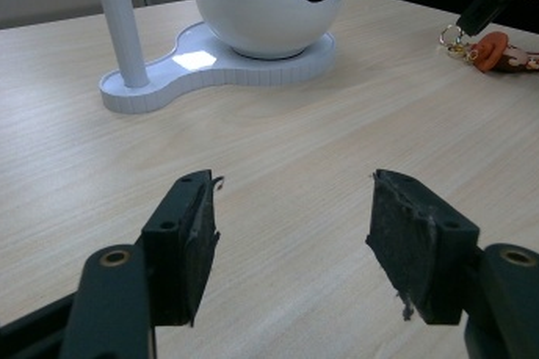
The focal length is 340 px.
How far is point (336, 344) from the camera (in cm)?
13.3
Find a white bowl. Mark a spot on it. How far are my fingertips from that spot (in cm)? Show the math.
Where the fingertips would meet: at (295, 193), depth: about 11.4 cm
White bowl: at (260, 18), depth: about 26.9 cm
Forward = object depth - fingertip depth = 26.9 - 11.4 = 15.5 cm
Right of the fingertips: about -1.4 cm
Down from the fingertips: about -12.9 cm
Distance = sqrt(forward^2 + right^2 + down^2) = sqrt(15.5^2 + (-1.4)^2 + (-12.9)^2) = 20.2 cm
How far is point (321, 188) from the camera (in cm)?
20.2
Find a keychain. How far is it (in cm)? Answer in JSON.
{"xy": [491, 54], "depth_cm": 32.6}
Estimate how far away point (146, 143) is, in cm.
23.2
